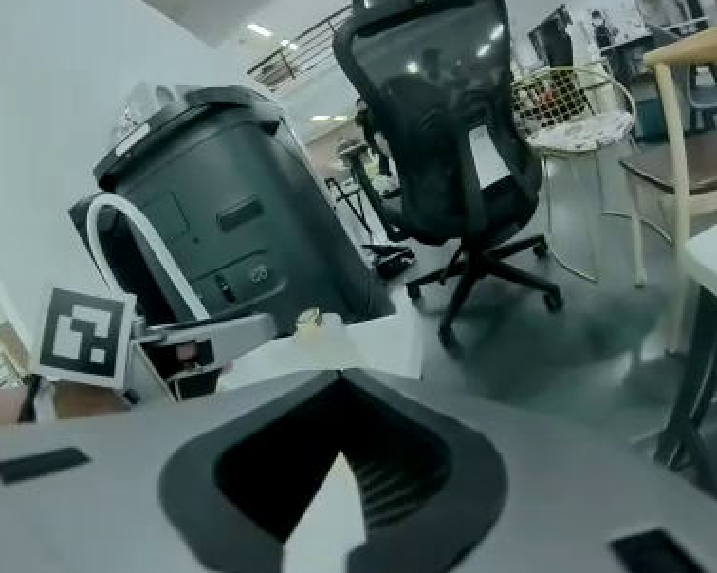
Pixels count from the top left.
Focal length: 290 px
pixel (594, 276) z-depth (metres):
0.909
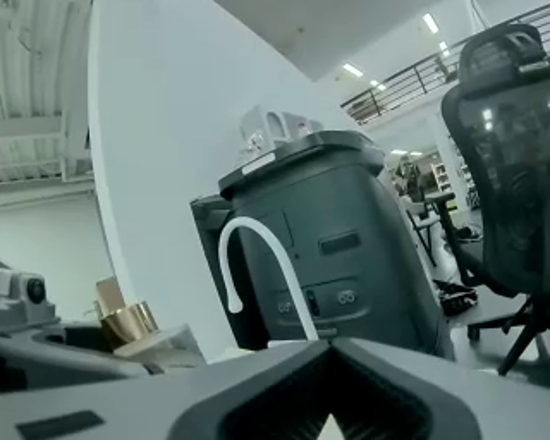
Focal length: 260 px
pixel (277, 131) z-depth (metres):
2.200
